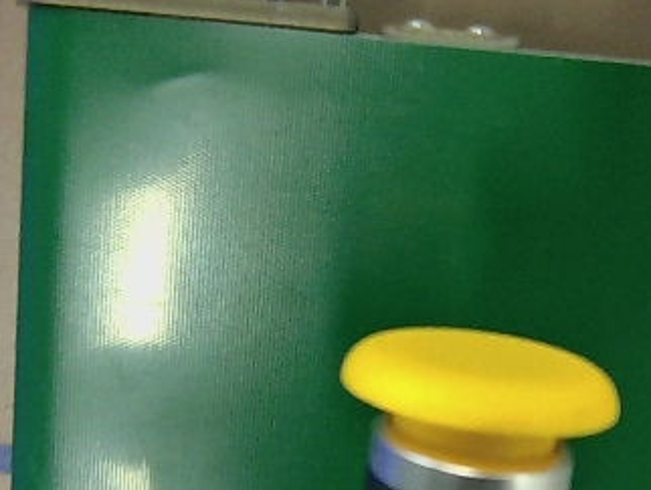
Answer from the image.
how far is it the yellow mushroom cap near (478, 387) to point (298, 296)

9.9 cm

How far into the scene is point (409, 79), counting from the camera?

22.6 cm

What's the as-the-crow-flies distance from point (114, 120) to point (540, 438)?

13.7 cm

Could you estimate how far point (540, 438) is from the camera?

14.1 cm

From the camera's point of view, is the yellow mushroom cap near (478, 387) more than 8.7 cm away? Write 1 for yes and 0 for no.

1

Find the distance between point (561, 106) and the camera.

22.5 cm

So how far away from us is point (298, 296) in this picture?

23.4 cm

